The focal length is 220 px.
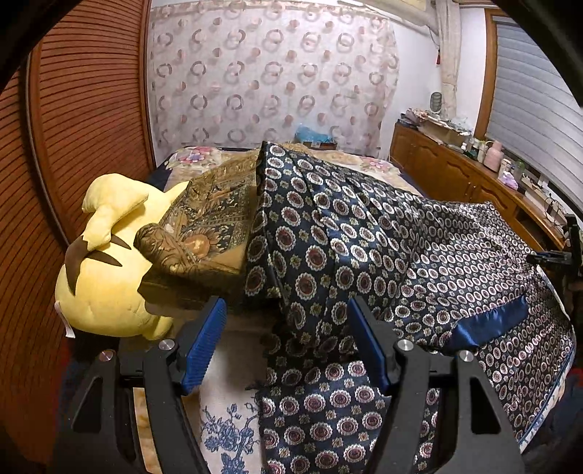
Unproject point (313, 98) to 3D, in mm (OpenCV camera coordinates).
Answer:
(244, -1270, 1635)

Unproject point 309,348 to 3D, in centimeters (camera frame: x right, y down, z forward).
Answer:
(1.7, 7.0, 14.3)

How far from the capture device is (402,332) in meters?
0.17

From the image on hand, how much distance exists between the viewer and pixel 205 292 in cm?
14.8

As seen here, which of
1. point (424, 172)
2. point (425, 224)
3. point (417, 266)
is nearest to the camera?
point (417, 266)

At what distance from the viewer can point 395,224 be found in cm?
21.5

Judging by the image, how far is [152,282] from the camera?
5.80 inches

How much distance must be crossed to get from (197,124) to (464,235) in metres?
2.00

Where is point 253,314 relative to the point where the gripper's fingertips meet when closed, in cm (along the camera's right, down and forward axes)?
(-2.2, 1.3, 2.2)

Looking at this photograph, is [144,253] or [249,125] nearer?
[144,253]

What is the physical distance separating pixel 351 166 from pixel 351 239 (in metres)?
1.19

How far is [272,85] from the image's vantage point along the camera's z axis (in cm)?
152.5

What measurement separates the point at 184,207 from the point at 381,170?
4.206 ft

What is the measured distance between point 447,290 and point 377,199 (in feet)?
0.44

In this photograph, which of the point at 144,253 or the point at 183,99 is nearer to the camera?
the point at 144,253

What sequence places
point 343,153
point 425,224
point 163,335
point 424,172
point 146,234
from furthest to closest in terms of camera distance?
point 424,172
point 343,153
point 163,335
point 425,224
point 146,234

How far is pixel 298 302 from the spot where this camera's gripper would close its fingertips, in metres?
0.009

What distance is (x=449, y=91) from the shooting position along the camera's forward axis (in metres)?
1.28

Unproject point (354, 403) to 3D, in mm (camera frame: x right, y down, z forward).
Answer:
(48, 109, 124)

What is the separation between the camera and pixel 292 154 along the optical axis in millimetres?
193

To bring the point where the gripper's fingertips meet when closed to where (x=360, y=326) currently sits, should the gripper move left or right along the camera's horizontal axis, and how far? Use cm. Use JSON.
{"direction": "right", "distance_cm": 3.3}

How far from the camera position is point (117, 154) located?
645mm

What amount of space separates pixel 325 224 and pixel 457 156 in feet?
5.66

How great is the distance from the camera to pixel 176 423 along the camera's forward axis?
40 millimetres

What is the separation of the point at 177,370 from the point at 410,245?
0.792 feet

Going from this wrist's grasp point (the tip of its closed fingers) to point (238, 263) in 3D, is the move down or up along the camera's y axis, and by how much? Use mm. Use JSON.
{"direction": "up", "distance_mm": 24}

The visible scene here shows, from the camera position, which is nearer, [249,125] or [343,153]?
[343,153]
